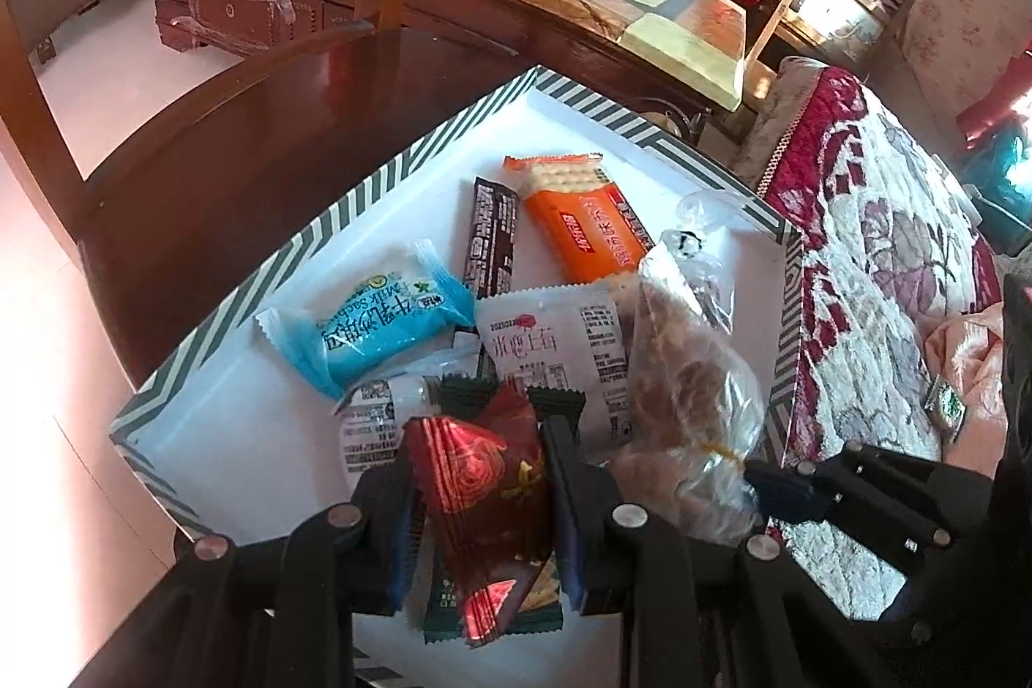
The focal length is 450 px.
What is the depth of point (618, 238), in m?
0.22
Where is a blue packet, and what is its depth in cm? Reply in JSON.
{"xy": [395, 310], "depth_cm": 17.3}
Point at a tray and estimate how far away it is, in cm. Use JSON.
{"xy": [225, 432], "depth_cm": 15.1}
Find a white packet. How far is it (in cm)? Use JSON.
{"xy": [558, 337], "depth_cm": 17.9}
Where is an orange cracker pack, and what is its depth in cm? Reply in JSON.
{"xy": [599, 238], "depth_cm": 22.1}
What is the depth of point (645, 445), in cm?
13.2
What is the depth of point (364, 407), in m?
0.14
